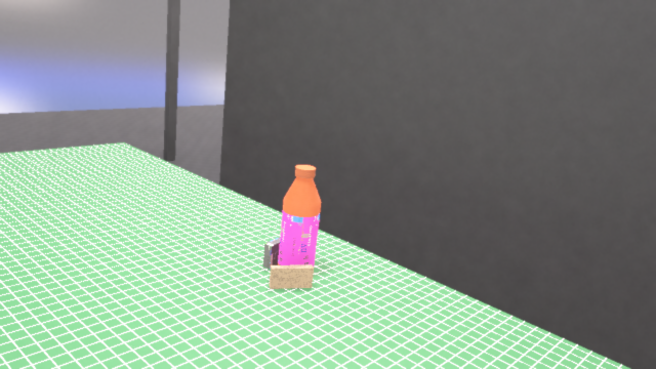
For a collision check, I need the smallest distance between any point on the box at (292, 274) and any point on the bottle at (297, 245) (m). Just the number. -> 0.02
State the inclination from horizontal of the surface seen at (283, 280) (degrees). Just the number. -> 90
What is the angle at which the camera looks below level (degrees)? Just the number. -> 16
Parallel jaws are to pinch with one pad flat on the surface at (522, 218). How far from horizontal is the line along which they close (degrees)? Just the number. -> 0
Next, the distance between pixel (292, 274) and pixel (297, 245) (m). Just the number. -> 0.05
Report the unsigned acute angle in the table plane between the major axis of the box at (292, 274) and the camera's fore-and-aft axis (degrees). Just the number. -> 73
